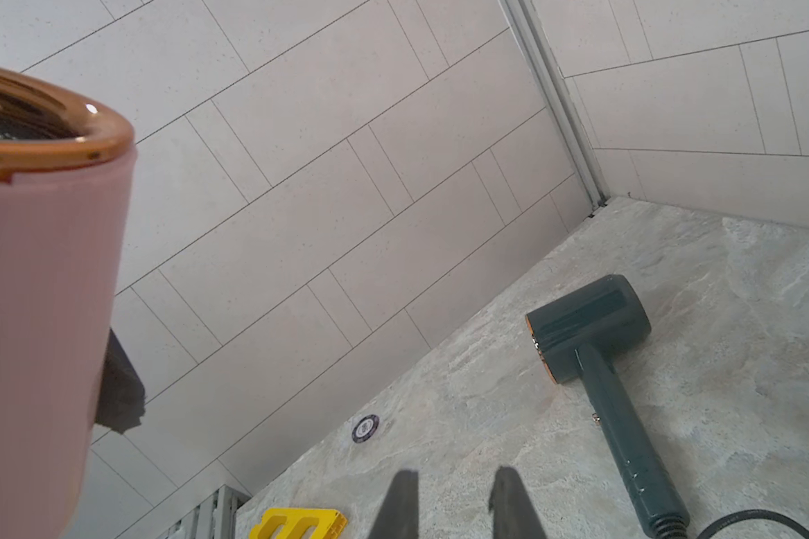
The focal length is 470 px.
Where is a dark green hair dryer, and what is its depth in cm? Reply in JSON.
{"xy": [592, 325], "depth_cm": 47.5}
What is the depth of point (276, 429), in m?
0.714
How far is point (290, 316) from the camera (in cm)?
69.5
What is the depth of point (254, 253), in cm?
66.3
